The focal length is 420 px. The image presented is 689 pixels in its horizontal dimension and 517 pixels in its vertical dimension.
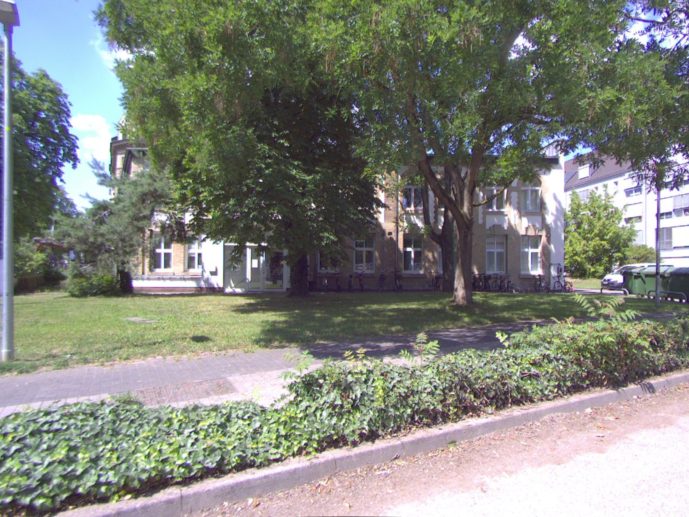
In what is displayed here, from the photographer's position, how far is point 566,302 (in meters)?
13.5

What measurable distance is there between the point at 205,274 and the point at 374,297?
1141 centimetres

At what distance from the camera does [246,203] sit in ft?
36.4

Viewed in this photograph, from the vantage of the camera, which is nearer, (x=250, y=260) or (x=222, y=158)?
(x=222, y=158)

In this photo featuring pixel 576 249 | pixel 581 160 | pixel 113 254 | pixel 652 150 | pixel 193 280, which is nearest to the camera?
pixel 652 150

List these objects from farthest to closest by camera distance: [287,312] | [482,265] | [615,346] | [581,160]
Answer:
[482,265]
[287,312]
[581,160]
[615,346]

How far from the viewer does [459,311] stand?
35.4 feet

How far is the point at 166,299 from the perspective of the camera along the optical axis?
15.0m

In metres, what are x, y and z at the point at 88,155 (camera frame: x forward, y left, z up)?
(18.20, 10.85, 4.21)

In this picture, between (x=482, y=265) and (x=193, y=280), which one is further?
(x=482, y=265)

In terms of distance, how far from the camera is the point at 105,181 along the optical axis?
18306 millimetres

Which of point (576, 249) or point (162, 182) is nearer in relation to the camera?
point (162, 182)

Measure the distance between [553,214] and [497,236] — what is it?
338 cm

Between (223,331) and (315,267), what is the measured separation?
55.8ft

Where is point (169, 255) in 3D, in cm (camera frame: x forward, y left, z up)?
(2477, 1013, 17)

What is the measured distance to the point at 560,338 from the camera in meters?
4.77

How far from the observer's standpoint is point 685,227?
4242cm

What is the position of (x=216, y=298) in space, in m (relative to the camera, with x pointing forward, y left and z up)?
(15.91, 4.77, -1.43)

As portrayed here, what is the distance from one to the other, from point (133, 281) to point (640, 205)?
171 ft

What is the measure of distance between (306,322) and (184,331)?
95.5 inches

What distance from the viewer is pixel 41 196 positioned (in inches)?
1113

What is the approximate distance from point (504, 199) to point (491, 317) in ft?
56.6

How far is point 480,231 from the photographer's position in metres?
25.2
